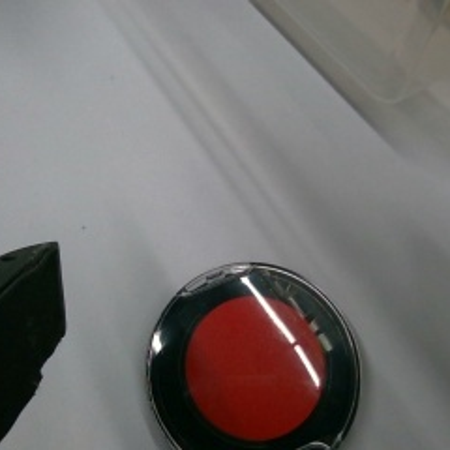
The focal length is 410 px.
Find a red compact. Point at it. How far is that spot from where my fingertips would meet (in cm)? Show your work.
Where the fingertips would meet: at (252, 256), depth: about 11.2 cm
Red compact: at (252, 364), depth: about 11.8 cm
Forward = object depth - fingertip depth = 11.8 - 11.2 = 0.6 cm
Right of the fingertips: about 0.0 cm
Down from the fingertips: about 3.2 cm
Straight-line distance = sqrt(forward^2 + right^2 + down^2) = sqrt(0.6^2 + 0.0^2 + 3.2^2) = 3.3 cm
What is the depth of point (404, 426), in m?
0.117
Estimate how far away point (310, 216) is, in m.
0.147
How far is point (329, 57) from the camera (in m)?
0.181
